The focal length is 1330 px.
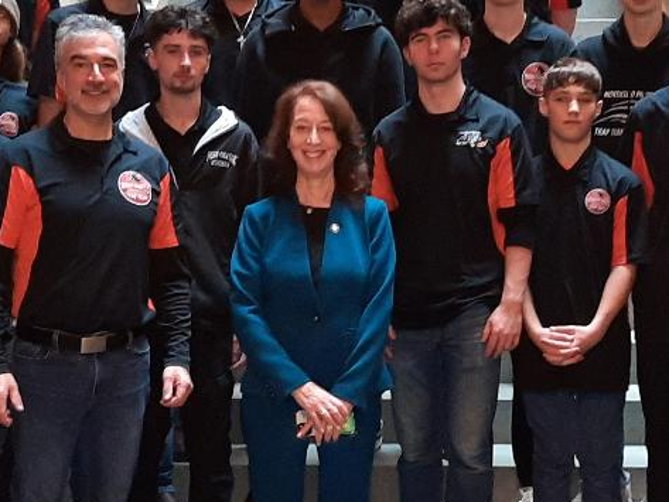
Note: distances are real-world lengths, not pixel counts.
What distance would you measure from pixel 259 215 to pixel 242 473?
3.93 ft

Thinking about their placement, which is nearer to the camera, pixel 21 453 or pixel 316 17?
pixel 21 453

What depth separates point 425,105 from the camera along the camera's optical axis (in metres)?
4.17

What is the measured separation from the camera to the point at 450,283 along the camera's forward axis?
4.06 metres

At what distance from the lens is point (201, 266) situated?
13.9ft

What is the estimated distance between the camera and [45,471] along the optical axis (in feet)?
12.1

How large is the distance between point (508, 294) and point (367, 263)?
0.50 meters

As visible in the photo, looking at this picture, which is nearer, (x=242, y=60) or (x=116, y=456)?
(x=116, y=456)

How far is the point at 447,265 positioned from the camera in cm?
407

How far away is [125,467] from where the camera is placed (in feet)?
12.4

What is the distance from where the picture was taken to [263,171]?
3870 millimetres

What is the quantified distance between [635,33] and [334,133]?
4.38 ft

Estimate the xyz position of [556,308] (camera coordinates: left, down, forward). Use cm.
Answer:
(-69, 18, 409)

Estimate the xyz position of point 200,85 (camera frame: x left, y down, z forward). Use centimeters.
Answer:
(44, -55, 444)

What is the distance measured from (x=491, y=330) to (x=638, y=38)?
1254 millimetres

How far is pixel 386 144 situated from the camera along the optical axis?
13.7ft

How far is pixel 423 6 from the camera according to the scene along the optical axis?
4.06 meters

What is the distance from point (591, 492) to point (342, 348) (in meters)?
0.95

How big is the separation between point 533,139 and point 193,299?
1.25 meters

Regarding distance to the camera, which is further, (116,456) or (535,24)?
(535,24)

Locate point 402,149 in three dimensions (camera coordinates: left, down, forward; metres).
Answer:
(-0.21, -0.32, 4.16)
